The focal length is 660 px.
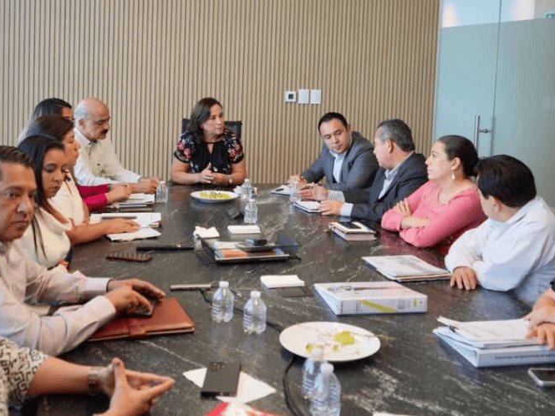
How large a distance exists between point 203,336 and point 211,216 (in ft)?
6.05

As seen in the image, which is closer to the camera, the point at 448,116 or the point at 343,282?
the point at 343,282

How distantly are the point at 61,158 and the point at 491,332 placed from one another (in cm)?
167

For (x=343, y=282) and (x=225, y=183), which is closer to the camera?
(x=343, y=282)

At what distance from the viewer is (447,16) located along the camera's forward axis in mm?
5981

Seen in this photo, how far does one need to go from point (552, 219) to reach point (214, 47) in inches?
170

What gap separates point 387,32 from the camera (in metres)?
6.43

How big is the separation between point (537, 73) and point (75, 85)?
12.7 ft

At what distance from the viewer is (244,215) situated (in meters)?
3.55

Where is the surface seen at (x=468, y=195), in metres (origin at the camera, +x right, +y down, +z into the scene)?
(0.88, -0.06, 3.04)

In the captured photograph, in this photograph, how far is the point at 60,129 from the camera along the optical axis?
9.94ft

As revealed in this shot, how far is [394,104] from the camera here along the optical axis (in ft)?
21.5

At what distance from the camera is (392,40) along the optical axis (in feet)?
21.2

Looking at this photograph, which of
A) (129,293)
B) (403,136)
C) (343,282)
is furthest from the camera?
(403,136)

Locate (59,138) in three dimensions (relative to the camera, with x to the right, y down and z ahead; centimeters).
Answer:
(-99, -32, 301)

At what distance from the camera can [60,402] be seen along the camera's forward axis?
1419 millimetres

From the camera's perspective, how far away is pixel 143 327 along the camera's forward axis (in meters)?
1.79

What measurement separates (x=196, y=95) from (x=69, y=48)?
46.4 inches

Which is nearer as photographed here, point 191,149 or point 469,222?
point 469,222

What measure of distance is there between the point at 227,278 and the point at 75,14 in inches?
170

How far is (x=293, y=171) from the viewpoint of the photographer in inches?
256

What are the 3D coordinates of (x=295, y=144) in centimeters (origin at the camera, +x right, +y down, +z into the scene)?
(17, -62, 643)

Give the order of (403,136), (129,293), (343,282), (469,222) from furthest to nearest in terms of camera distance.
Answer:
1. (403,136)
2. (469,222)
3. (343,282)
4. (129,293)
